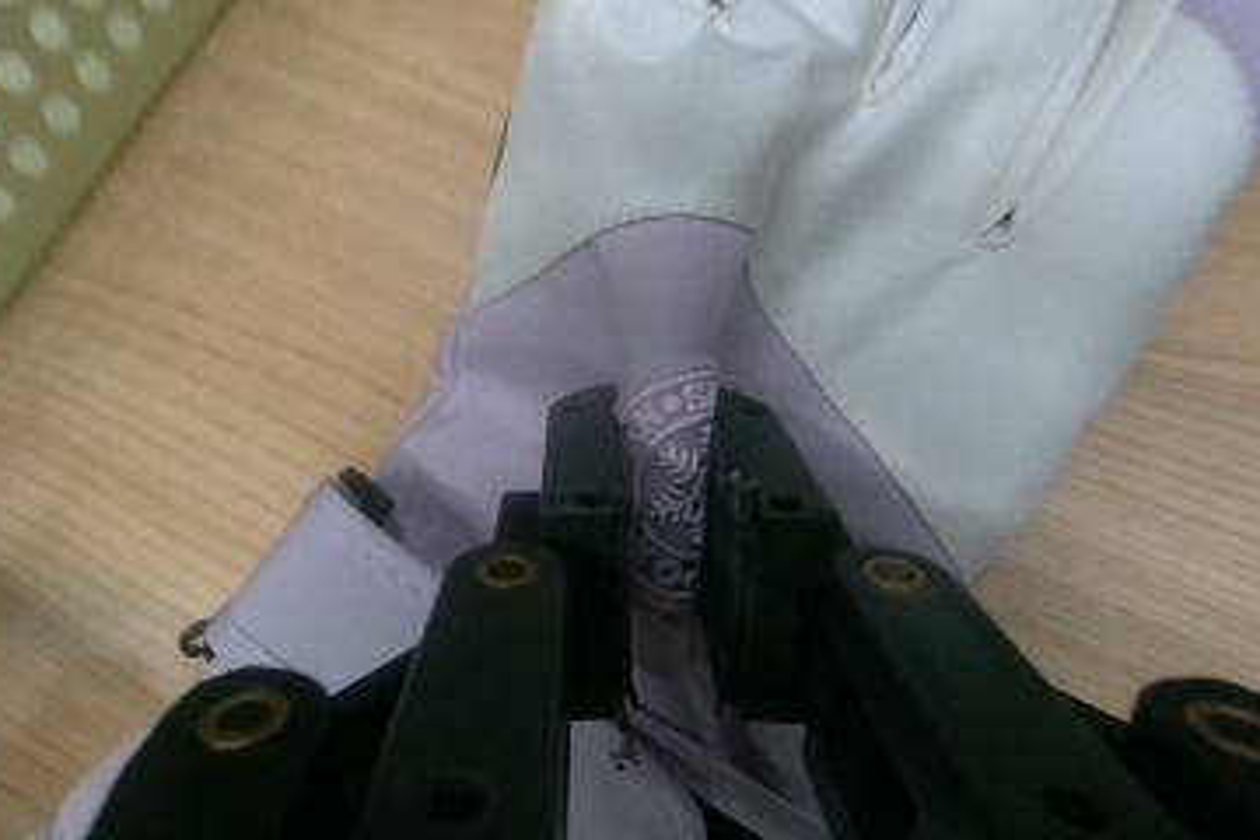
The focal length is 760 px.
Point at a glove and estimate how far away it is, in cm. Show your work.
Pixel: (855, 208)
Edge pixels: (495, 192), (1044, 481)
Size in pixels = √((1044 − 495)² + (481 − 192)²) = 620 px
Real size ≈ 9.5 cm
Distance from the camera = focal length × real size ÷ size in pixels = 760 × 9.5 ÷ 620 = 11.6 cm
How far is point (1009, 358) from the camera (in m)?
0.112
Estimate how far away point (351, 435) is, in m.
0.190
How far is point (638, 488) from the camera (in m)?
0.093
